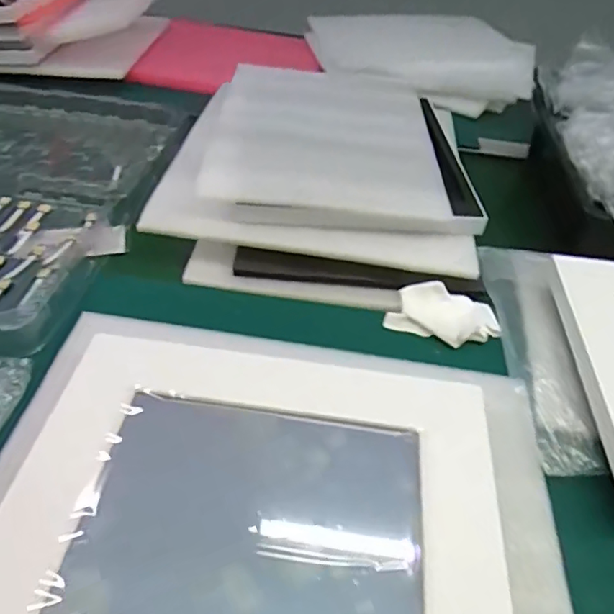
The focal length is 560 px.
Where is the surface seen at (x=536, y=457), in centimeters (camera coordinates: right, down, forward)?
(16.8, 11.0, 41.0)

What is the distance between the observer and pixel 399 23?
3.202ft

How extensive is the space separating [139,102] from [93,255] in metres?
0.333

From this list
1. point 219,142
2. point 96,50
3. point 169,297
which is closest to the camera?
point 169,297

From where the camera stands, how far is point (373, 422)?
395 mm

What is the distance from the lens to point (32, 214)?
0.591 m

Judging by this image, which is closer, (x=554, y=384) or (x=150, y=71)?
(x=554, y=384)

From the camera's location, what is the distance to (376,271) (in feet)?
1.763

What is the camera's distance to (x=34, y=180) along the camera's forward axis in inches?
24.20

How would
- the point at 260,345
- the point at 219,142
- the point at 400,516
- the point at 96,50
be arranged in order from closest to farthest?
1. the point at 400,516
2. the point at 260,345
3. the point at 219,142
4. the point at 96,50

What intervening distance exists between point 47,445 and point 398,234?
0.355 meters

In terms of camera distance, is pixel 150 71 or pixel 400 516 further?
pixel 150 71

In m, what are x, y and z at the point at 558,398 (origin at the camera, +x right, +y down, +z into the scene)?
(0.202, 0.073, 0.449)

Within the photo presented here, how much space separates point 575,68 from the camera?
2.267 ft

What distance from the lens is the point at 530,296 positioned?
53.2 centimetres

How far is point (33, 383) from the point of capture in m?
0.424

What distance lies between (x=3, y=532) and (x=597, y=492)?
384 mm

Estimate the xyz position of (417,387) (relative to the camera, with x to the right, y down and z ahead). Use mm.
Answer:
(83, 60, 418)

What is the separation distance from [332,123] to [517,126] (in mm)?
374

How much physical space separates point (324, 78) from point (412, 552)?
0.599m

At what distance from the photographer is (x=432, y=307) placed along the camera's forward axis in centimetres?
52.1

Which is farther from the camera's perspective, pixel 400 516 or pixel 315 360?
pixel 315 360

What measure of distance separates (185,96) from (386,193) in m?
0.417
